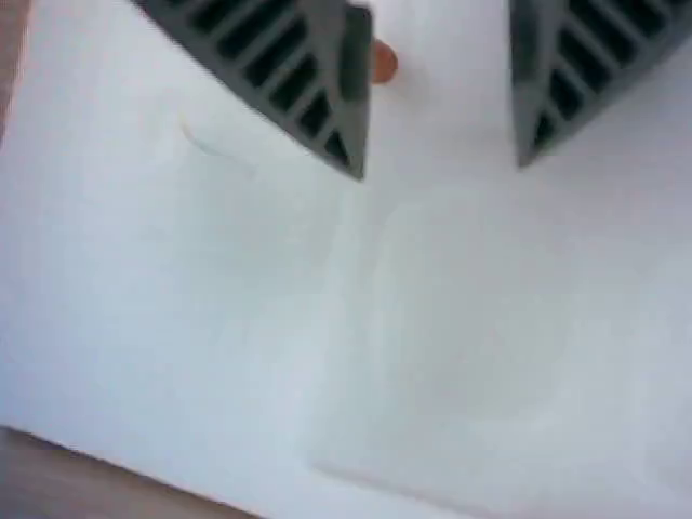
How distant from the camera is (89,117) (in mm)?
181

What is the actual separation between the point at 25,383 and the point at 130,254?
62 millimetres

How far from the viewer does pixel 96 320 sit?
19.3 centimetres

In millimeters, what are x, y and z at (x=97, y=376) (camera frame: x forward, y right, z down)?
(196, -94, 49)

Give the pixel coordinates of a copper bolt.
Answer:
[381, 63]

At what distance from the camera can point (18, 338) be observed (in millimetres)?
185

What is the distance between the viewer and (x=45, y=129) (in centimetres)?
17.7

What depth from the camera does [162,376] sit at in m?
0.204

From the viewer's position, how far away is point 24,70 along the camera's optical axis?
0.172 meters

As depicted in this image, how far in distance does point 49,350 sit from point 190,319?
0.053 metres

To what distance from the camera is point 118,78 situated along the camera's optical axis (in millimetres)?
181

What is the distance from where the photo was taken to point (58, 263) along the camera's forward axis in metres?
0.185

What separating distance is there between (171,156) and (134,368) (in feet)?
0.284

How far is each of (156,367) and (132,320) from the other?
22mm

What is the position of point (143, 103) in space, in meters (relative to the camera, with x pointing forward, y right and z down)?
(0.185, -0.072, -0.056)
